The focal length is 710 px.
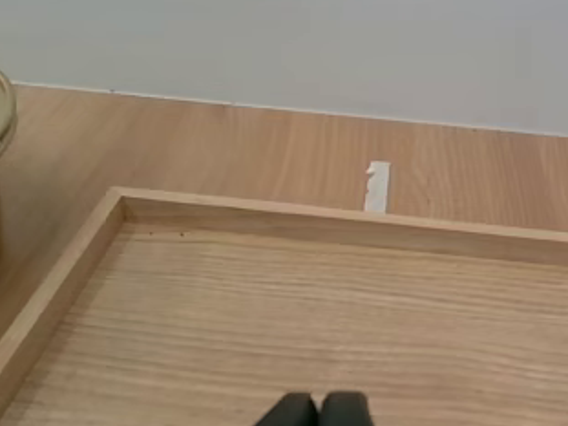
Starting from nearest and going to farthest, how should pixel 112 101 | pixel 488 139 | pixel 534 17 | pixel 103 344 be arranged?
pixel 103 344
pixel 534 17
pixel 488 139
pixel 112 101

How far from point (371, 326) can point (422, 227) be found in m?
0.062

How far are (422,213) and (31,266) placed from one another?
199 millimetres

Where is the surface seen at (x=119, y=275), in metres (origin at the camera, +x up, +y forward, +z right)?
(-0.028, 0.335, -0.072)

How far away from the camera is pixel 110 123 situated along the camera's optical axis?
0.475m

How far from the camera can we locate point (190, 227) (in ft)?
1.190

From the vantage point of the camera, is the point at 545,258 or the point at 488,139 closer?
the point at 545,258

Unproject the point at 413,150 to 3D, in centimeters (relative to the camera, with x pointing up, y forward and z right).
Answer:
(4.0, 44.9, 8.3)

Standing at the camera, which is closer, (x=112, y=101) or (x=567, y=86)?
(x=567, y=86)

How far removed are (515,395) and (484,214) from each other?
14.2cm

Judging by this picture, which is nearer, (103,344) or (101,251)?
(103,344)

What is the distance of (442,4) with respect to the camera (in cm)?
43.4

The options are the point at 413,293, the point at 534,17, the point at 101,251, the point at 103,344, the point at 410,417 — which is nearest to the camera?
the point at 410,417

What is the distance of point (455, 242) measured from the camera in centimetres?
33.9

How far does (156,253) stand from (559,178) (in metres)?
0.245

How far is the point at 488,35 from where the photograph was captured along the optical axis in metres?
0.440

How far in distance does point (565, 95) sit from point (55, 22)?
33.7 cm

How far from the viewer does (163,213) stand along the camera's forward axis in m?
0.362

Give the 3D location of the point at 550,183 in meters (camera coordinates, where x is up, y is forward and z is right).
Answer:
(0.018, 0.415, 0.163)

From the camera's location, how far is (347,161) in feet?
1.436

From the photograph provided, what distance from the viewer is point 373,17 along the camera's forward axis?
0.447 metres

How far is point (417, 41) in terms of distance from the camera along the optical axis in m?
0.451

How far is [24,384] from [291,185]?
0.184 meters
